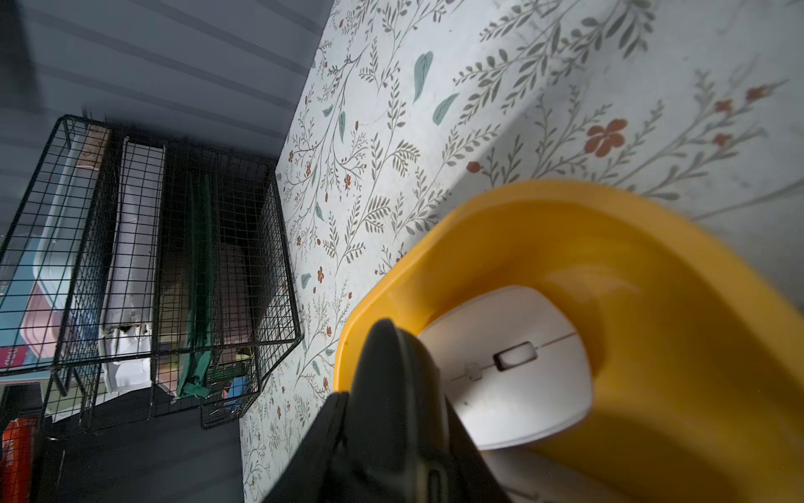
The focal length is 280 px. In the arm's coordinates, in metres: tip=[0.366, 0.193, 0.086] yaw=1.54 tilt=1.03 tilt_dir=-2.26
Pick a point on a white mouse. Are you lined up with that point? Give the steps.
White mouse: at (503, 344)
Spot straight below the gripper: (478, 376)
Error right in the image ≈ 0.010 m
Error up in the image ≈ 0.014 m
Image right, in the arm's axes = (cos(yaw), sin(yaw)) = (cos(1.54), sin(1.54)) = (0.031, 1.000)
Image up, in the arm's axes = (-sin(yaw), cos(yaw)) = (-1.000, 0.031)
Move = error right × image right + error up × image up = 0.010 × (0.031, 1.000) + 0.014 × (-1.000, 0.031) = (-0.014, 0.010) m
New position = tip + move = (0.366, 0.193) + (-0.014, 0.010) = (0.352, 0.203) m
Distance to move = √((-0.014)² + 0.010²) = 0.017 m
Lined up (within 0.02 m)? 0.017 < 0.02, so yes
